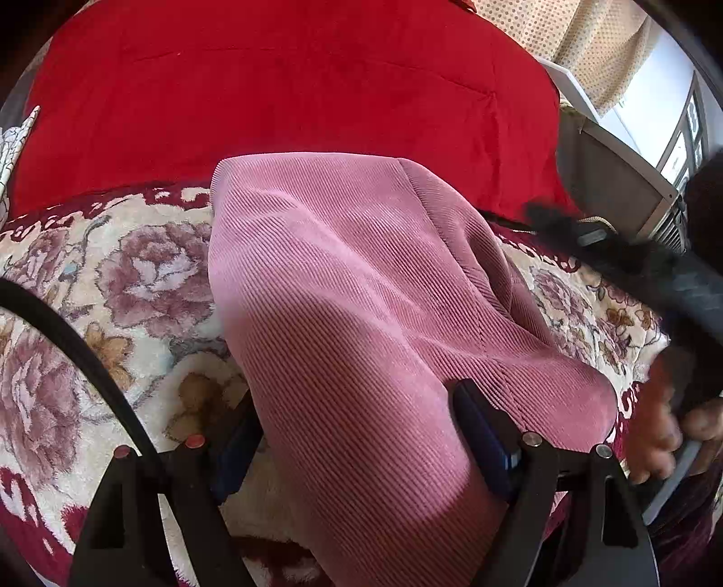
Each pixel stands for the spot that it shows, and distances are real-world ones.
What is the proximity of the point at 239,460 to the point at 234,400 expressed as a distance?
0.090 m

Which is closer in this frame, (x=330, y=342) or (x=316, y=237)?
(x=330, y=342)

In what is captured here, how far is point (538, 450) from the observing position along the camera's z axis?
6.3 centimetres

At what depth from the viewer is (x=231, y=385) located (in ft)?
0.522

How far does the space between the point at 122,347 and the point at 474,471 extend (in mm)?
216

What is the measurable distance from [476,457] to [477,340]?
0.201ft

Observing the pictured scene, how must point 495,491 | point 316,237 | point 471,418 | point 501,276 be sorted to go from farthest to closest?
point 501,276, point 316,237, point 471,418, point 495,491

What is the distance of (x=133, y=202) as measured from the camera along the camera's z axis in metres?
0.222

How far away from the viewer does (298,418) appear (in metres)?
0.077

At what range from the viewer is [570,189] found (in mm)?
648

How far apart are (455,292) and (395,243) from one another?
1.53 inches

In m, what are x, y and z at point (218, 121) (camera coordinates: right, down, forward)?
(-0.209, -0.278, 0.298)

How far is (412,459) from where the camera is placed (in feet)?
0.231

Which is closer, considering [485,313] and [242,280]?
[242,280]

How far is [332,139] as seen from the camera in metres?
0.362

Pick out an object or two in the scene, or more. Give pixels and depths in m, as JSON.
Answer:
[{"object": "floral bed cover", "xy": [136, 280], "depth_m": 0.174}]

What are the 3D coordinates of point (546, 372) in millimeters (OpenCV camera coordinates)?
(97, 32, 118)

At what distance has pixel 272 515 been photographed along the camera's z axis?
0.117 meters
